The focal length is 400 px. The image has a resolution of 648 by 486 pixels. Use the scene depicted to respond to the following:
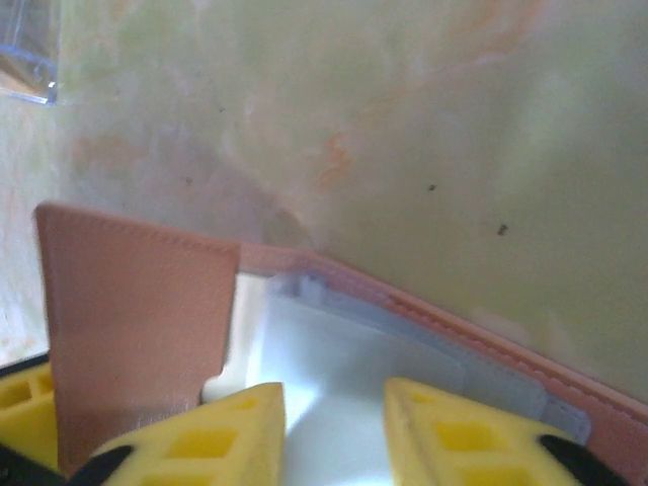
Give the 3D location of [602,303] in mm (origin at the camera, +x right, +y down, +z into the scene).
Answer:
(49, 11, 69)

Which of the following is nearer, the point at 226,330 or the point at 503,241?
the point at 503,241

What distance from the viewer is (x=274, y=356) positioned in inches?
4.33

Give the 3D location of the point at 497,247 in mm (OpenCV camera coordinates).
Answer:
(34, 1, 79)

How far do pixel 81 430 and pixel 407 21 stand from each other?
154mm

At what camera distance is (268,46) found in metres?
0.107

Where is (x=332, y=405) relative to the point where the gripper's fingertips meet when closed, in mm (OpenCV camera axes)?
(0, 6, 11)

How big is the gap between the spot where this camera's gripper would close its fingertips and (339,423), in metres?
0.016

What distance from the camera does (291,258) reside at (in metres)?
0.114

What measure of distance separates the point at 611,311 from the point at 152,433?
0.083 metres

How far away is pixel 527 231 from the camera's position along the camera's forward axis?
75mm

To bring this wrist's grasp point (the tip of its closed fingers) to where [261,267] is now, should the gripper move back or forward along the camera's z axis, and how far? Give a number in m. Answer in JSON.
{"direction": "forward", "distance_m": 0.021}

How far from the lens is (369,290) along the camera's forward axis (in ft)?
0.326

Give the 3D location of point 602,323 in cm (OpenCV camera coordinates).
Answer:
(4.9, 1.4, 6.9)

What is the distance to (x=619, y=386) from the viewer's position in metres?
0.069

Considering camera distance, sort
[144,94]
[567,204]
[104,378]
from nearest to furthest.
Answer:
[567,204] < [104,378] < [144,94]

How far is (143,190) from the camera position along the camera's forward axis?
0.162 meters

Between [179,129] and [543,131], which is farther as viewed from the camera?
[179,129]

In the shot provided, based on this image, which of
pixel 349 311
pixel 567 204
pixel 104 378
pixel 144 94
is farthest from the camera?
pixel 144 94

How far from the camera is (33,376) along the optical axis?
142 mm

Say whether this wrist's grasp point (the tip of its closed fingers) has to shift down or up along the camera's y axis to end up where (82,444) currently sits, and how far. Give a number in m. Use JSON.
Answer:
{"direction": "down", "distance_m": 0.031}

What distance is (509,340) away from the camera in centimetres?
8.0

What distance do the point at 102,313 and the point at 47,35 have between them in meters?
0.157

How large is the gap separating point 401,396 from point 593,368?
0.036 metres

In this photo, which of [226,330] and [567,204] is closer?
[567,204]

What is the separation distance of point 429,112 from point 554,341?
0.170 feet
